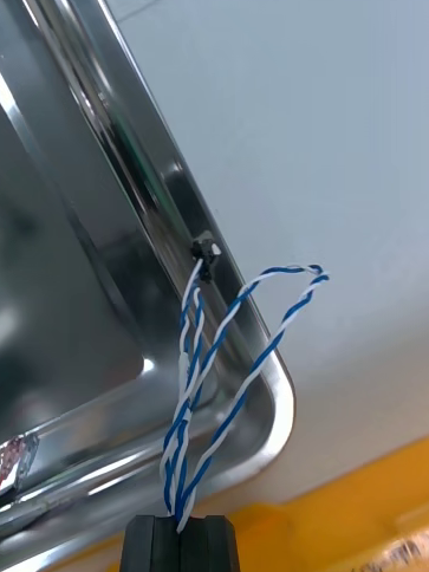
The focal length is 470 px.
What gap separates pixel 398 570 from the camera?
0.585 feet

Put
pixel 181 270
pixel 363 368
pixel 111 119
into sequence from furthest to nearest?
pixel 363 368 > pixel 181 270 > pixel 111 119

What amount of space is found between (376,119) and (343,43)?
0.035 m

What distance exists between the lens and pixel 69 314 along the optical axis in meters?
0.215

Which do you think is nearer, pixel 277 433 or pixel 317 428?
pixel 277 433

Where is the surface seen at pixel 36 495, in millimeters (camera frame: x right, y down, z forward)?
(-91, 108, 229)

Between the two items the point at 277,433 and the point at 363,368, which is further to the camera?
the point at 363,368

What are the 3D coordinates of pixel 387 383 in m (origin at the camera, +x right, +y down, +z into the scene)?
(0.086, 0.049, 0.238)

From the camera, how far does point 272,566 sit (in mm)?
196

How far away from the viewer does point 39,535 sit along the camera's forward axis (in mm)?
214

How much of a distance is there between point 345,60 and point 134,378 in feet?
0.565

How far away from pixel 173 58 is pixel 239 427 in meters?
0.166

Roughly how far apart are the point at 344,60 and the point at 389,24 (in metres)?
0.023

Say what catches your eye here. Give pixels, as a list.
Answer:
- blue-white cable (189,401)

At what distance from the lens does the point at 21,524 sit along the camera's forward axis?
0.731 ft

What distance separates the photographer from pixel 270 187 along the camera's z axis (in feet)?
0.705

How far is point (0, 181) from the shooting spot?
202 mm

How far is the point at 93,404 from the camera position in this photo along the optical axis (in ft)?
0.738
